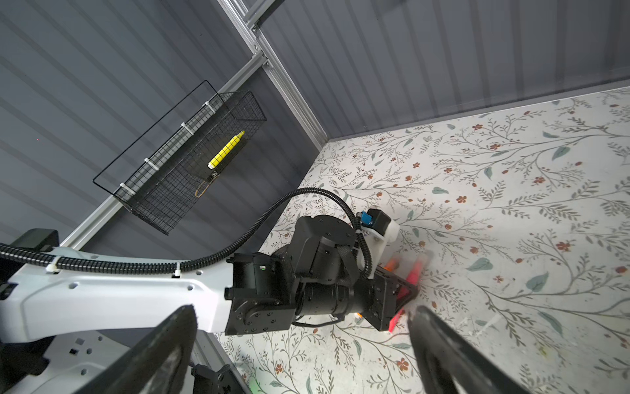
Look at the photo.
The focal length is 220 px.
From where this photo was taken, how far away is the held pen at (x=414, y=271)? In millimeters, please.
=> 385mm
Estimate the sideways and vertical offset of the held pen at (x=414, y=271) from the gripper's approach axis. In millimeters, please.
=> right: 189mm, down: 198mm
